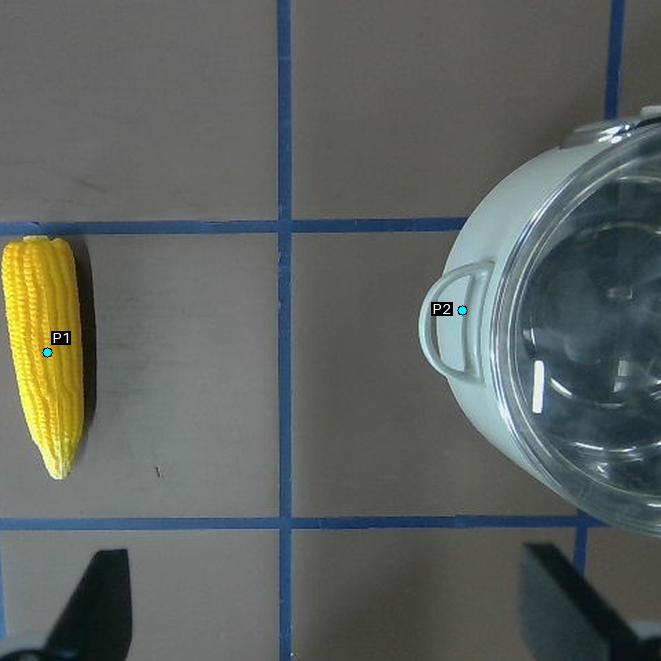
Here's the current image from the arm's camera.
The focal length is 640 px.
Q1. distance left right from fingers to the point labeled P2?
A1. 0.109 metres right

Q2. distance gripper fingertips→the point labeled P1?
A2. 0.344 metres

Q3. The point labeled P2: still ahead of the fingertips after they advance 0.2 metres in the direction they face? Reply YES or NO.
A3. YES

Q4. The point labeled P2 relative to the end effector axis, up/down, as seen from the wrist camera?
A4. 0.046 metres up

